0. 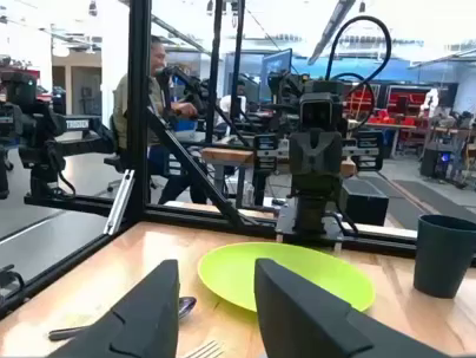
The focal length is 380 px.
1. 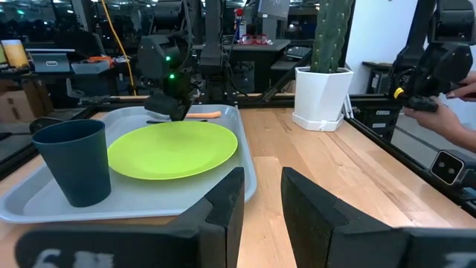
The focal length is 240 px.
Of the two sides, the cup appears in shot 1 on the left.
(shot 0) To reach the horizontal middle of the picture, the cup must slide left.
